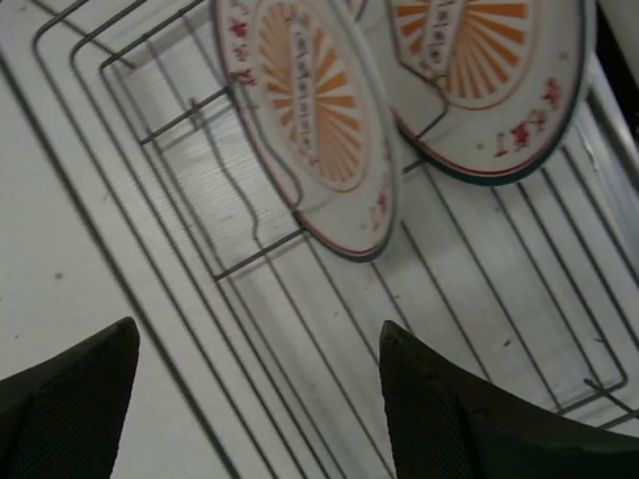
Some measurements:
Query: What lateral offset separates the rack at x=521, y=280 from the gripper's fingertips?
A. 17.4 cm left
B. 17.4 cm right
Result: B
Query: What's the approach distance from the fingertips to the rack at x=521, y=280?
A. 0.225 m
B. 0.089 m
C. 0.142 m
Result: C
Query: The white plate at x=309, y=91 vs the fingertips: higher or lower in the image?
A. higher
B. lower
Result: A
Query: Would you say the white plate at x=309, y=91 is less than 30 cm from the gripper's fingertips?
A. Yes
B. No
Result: A
